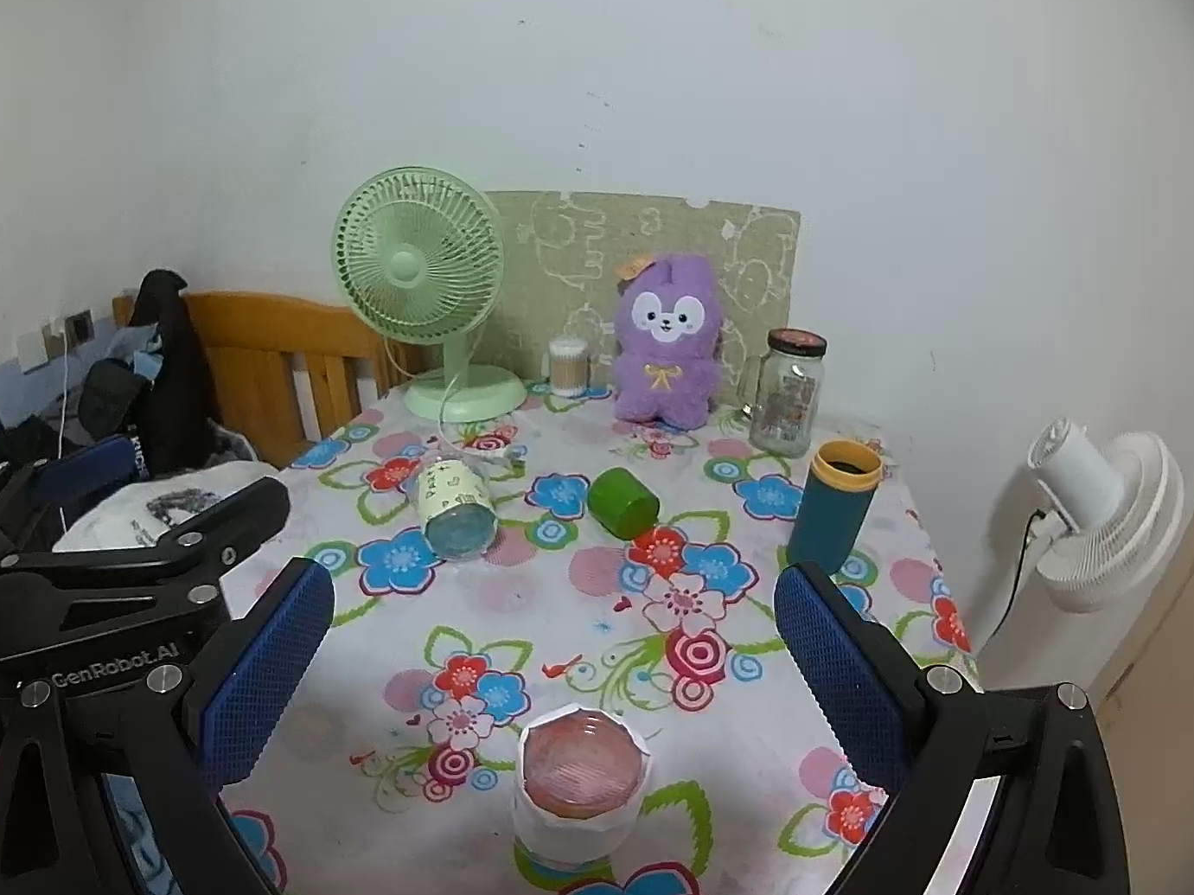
Operator: With the origin at the purple plush seen at (666, 341) and x increasing to the left in the image, is the green desk fan seen at (428, 289)'s x coordinate negative or positive?
Robot: Positive.
Operator: Starting at the camera, which would the arm touch after the longer straight move, the pale green cup seen at (456, 509) or the purple plush seen at (666, 341)?
Robot: The purple plush.
Operator: Sweeping your eyes across the image from left to right, which do you reach first, the purple plush seen at (666, 341) or the green desk fan seen at (428, 289)?
Robot: The green desk fan.
Operator: If a portrait-mode effect kept the foreground crisp and blurred the background, which of the purple plush seen at (666, 341) or the pale green cup seen at (456, 509) would end up blurrier?
Robot: The purple plush.
